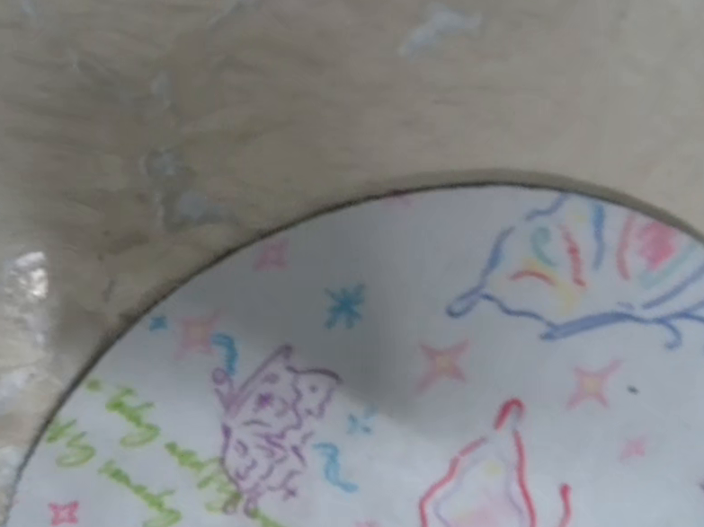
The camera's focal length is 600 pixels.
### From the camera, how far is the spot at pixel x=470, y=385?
Roughly 12.5 cm from the viewpoint.

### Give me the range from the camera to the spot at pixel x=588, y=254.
Close to 12.1 cm.

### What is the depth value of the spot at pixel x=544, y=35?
That's 10.7 cm.

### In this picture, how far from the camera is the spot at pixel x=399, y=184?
The spot at pixel x=399, y=184 sits about 11.0 cm away.

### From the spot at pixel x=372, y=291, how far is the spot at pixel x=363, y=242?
Looks like 0.9 cm.

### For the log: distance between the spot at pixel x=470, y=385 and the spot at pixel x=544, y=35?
6.1 cm

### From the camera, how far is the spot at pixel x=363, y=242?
Its depth is about 11.1 cm.

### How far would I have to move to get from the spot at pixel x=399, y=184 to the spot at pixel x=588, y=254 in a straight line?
Best guess: 3.8 cm.

